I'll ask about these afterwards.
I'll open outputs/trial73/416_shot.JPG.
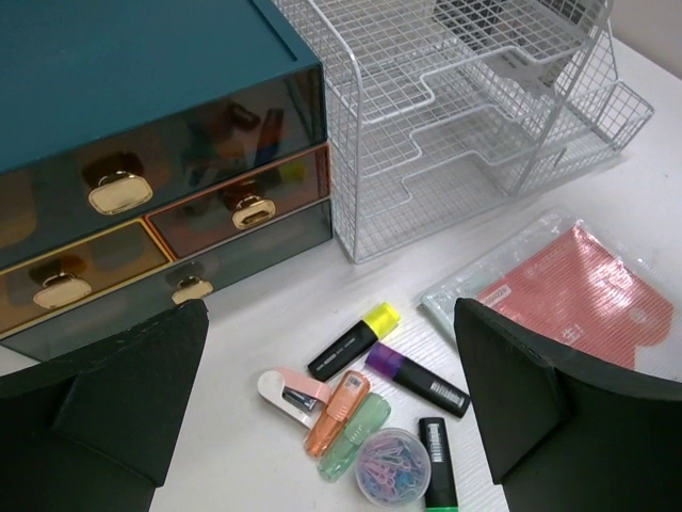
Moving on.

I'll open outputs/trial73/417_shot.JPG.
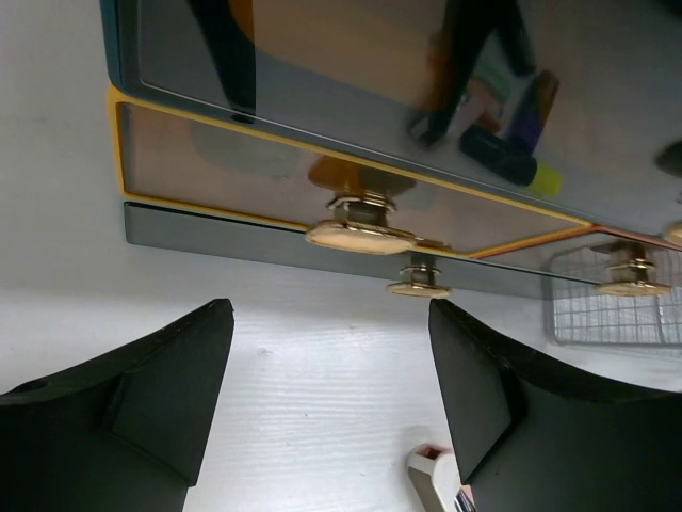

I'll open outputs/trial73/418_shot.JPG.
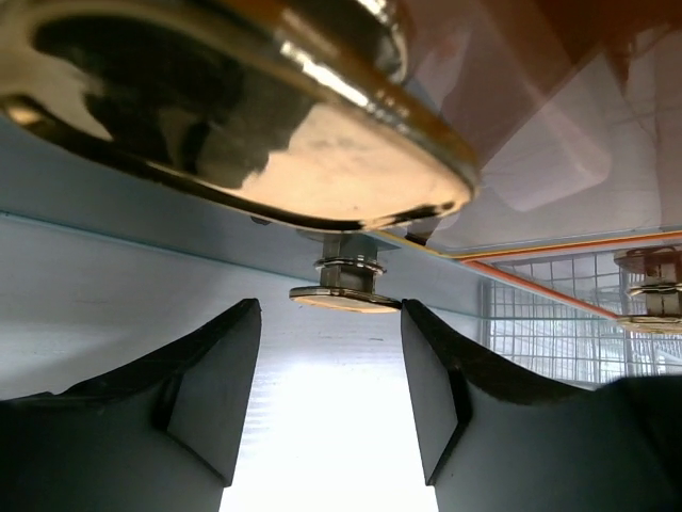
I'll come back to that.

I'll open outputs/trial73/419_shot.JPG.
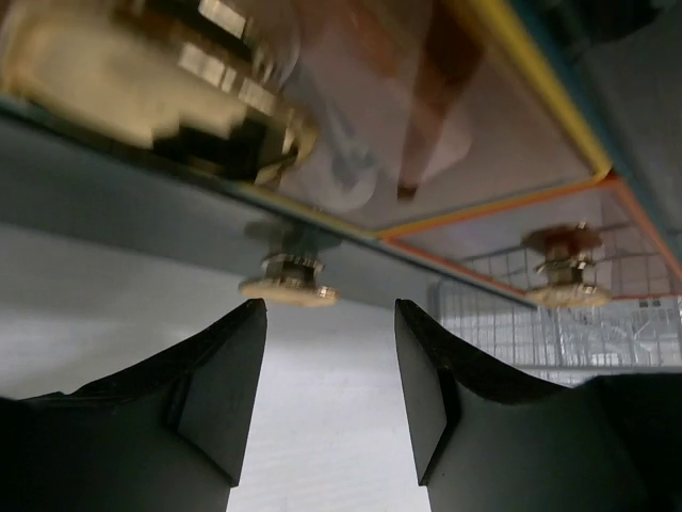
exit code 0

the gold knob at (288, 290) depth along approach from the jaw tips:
0.9 centimetres
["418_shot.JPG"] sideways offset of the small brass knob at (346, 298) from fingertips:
right: 0.7 centimetres
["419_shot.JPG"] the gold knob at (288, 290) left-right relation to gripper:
left
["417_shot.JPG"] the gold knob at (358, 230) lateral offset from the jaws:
right: 1.1 centimetres
